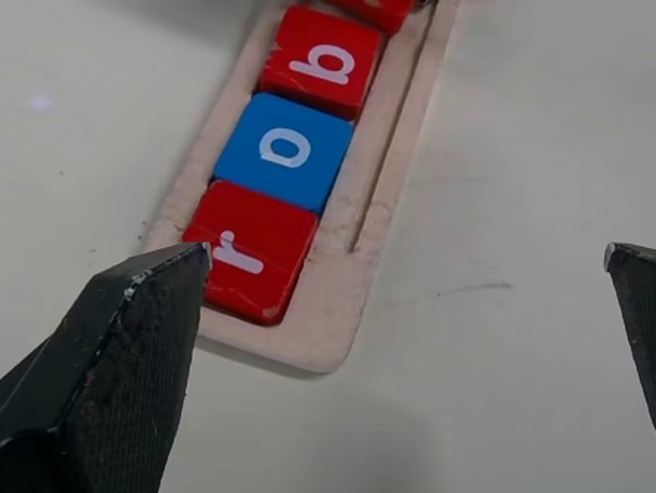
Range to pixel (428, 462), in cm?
about 13.4 cm
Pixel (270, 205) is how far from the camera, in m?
about 0.153 m
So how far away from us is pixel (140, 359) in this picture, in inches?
about 2.9 in
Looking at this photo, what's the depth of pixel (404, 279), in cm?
about 15.0 cm
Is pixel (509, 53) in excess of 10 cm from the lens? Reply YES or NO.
YES
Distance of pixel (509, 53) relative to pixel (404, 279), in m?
about 0.086 m
